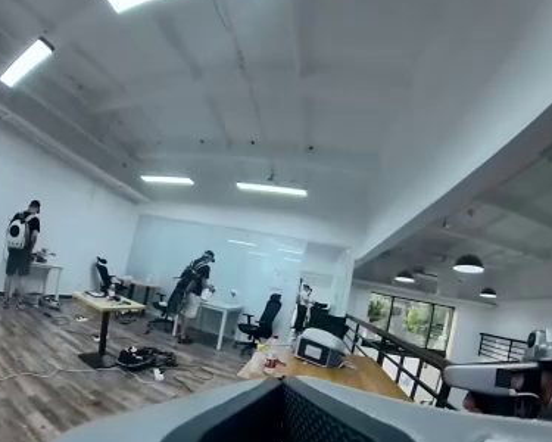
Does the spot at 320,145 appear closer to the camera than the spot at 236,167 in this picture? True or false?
True.
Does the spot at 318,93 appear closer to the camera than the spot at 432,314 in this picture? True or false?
True.
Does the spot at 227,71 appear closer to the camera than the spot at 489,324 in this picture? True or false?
True.
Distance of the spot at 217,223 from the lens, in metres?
5.03 metres.
